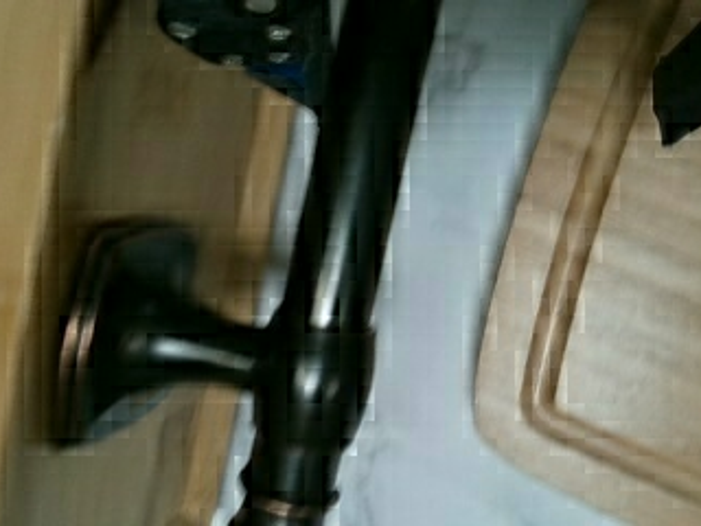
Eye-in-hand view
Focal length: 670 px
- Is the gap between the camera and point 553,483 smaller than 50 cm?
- Yes.
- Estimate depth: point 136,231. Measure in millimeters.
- 155 mm.
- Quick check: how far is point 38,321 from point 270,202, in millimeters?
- 116 mm.
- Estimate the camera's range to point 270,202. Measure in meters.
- 0.23 m.
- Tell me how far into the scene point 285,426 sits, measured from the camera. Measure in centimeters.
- 15 cm.
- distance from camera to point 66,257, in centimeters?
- 13 cm.
